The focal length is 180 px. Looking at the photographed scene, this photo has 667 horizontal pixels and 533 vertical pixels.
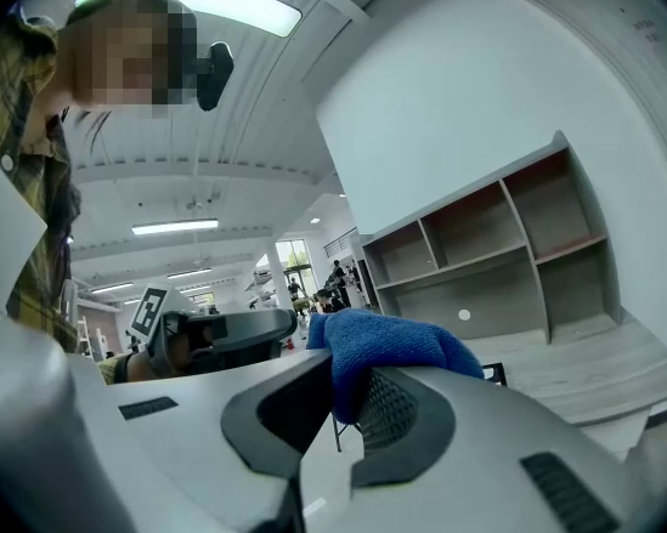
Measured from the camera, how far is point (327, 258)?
4.373 m

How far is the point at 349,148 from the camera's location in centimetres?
98.2

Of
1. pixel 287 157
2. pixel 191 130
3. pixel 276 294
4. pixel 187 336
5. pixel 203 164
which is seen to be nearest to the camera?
pixel 187 336

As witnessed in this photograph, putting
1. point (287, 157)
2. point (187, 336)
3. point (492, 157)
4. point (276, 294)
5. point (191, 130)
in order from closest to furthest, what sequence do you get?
point (187, 336), point (492, 157), point (191, 130), point (287, 157), point (276, 294)

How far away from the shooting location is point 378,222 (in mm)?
933

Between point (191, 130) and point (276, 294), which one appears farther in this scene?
point (276, 294)

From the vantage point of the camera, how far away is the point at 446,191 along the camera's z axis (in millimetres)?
642

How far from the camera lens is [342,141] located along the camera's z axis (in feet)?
3.319

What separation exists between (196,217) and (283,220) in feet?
5.578

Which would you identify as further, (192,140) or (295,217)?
(295,217)

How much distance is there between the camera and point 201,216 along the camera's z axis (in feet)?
8.855

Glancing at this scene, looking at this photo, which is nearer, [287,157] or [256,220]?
[287,157]

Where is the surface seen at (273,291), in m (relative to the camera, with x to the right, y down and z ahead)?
(-1.435, 0.622, 4.329)

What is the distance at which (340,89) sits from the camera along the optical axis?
36.64 inches

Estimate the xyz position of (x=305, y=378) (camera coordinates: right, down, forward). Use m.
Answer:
(-0.013, 0.050, 0.076)

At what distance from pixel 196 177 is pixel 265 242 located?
8.741 ft

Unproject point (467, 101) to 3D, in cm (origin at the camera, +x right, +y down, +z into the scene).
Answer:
(53.7, -66.9, 46.6)

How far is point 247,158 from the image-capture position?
197.0cm

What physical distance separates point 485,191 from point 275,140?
2212 millimetres

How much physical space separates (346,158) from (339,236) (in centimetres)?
311.7

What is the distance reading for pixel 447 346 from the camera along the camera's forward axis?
0.085 meters

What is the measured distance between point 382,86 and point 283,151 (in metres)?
1.711

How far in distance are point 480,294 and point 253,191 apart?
3.059m
